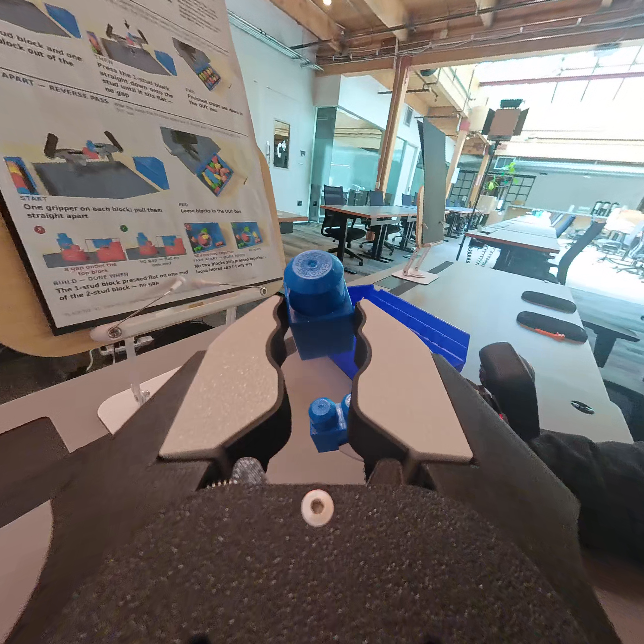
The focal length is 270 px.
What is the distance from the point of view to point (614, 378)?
70.2 cm

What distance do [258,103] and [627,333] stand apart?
5.842 m

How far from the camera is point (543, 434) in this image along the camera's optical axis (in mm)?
317

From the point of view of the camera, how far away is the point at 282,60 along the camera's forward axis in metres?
4.739

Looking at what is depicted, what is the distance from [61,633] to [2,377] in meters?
2.030

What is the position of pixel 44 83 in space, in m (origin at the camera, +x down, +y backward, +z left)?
(-0.206, -0.233, 0.240)

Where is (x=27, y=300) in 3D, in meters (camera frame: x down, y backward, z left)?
(-0.019, -0.233, 0.255)

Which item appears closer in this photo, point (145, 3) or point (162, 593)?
point (162, 593)

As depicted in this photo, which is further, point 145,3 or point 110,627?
point 145,3

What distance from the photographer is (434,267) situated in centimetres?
148.4

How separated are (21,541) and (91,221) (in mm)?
303

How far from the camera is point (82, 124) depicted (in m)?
0.253

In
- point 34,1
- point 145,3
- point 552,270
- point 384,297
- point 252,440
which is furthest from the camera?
point 552,270

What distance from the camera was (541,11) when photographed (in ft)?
11.151

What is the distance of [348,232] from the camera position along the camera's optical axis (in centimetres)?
372.7

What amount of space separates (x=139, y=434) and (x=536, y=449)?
39.0 centimetres

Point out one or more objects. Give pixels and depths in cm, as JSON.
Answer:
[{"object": "one-stud blue plastic mega block", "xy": [319, 313], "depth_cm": 12.4}, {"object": "grey table", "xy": [488, 313], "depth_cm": 94.2}]

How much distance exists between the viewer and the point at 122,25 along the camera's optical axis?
275 millimetres
